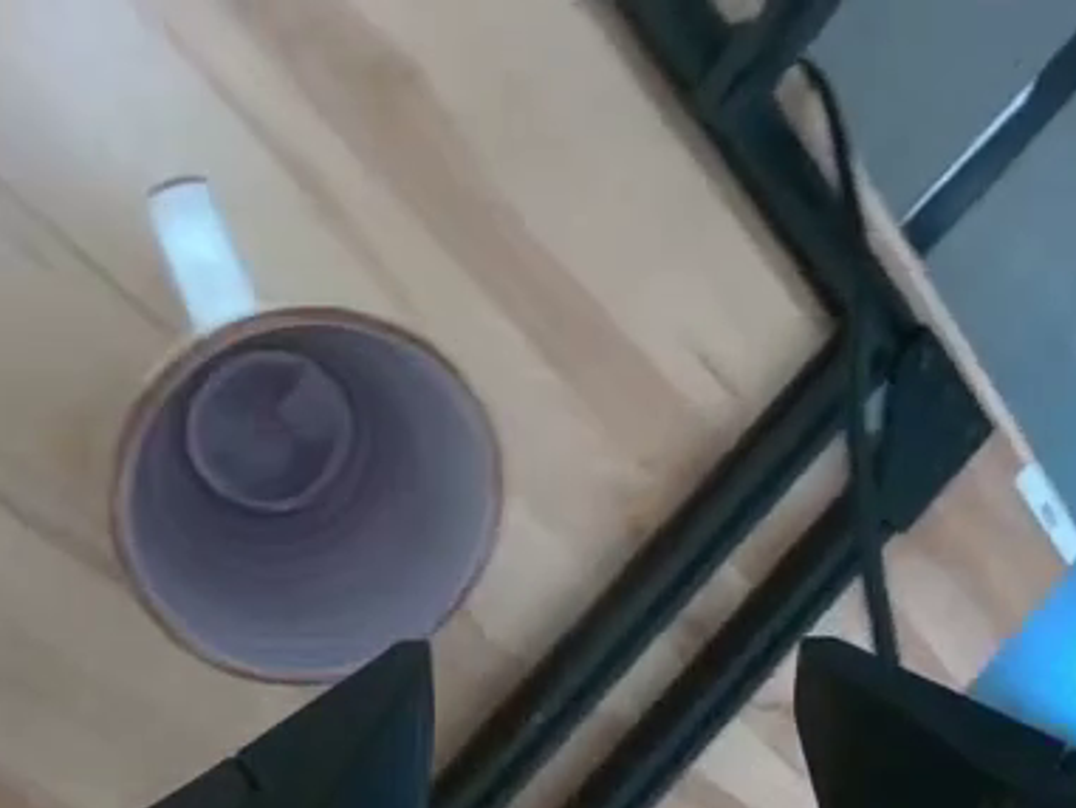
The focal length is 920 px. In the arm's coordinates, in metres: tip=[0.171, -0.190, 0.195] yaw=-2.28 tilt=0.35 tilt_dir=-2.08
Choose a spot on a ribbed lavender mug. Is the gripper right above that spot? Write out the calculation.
Ribbed lavender mug: at (309, 456)
Spot straight below the gripper: (350, 400)
Error right in the image ≈ -0.013 m
Error up in the image ≈ -0.018 m
Image right, in the arm's axes = (cos(yaw), sin(yaw)) = (cos(-2.28), sin(-2.28)) = (-0.651, -0.759)
Image up, in the arm's axes = (-sin(yaw), cos(yaw)) = (0.759, -0.651)
Move = error right × image right + error up × image up = -0.013 × (-0.651, -0.759) + (-0.018) × (0.759, -0.651) = (-0.005, 0.022) m
New position = tip + move = (0.171, -0.190) + (-0.005, 0.022) = (0.166, -0.168) m
Length of the move = √((-0.005)² + 0.022²) = 0.023 m
Lined up (within 0.02 m)? 0.023 ≥ 0.02, so no
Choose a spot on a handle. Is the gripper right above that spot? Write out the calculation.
Handle: at (201, 258)
Spot straight below the gripper: (350, 400)
Error right in the image ≈ -0.041 m
Error up in the image ≈ 0.045 m
Image right, in the arm's axes = (cos(yaw), sin(yaw)) = (cos(-2.28), sin(-2.28)) = (-0.651, -0.759)
Image up, in the arm's axes = (-sin(yaw), cos(yaw)) = (0.759, -0.651)
Move = error right × image right + error up × image up = -0.041 × (-0.651, -0.759) + 0.045 × (0.759, -0.651) = (0.061, 0.002) m
New position = tip + move = (0.171, -0.190) + (0.061, 0.002) = (0.232, -0.188) m
Length of the move = √(0.061² + 0.002²) = 0.061 m
Lined up (within 0.02 m)? 0.061 ≥ 0.02, so no
